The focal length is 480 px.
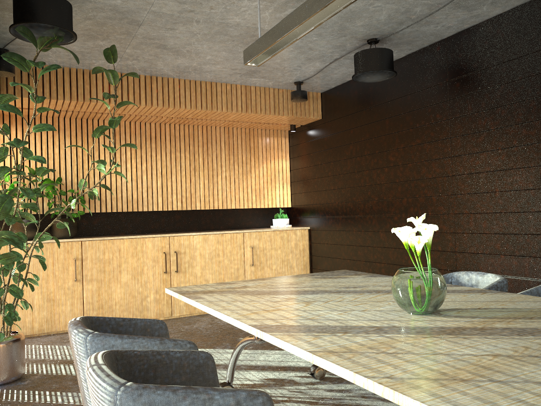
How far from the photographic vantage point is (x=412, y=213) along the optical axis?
6.17 m

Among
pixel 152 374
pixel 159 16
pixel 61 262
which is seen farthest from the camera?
pixel 61 262

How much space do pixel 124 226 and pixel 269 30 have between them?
15.8ft

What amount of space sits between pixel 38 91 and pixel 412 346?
5.72 meters

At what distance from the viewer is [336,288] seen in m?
3.65

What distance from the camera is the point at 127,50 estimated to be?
18.7 ft

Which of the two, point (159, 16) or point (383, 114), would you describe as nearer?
point (159, 16)

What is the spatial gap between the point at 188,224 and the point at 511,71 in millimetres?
5392

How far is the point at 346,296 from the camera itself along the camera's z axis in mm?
3273

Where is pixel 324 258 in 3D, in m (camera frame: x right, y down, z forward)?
(0.89, 0.91, 8.00)

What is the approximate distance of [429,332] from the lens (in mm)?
2226

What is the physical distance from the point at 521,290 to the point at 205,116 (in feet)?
16.2

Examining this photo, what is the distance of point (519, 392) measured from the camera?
4.79ft

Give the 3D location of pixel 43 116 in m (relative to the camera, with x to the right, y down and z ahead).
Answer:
(-3.31, -1.26, 7.07)

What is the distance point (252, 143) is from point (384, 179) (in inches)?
113

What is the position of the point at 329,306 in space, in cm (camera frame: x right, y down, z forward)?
(36, 63, 293)

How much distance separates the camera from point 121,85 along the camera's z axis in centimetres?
660

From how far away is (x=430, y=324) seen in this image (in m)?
2.37

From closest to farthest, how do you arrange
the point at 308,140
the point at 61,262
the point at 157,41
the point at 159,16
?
1. the point at 159,16
2. the point at 157,41
3. the point at 61,262
4. the point at 308,140

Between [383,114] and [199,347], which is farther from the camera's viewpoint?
[383,114]

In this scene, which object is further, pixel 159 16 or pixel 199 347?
pixel 199 347

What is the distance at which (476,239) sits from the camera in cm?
529

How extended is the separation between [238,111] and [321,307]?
4900mm
